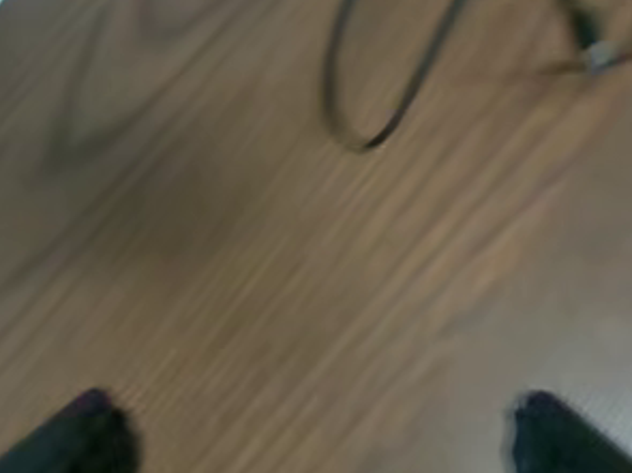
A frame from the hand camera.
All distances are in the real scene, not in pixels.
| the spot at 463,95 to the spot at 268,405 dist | 19.3 centimeters |
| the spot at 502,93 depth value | 36.8 centimeters |
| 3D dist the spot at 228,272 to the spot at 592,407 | 19.4 centimeters |
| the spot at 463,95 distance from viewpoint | 37.1 centimeters |
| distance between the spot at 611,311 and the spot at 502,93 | 12.5 centimeters |
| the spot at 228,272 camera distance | 37.9 centimeters |
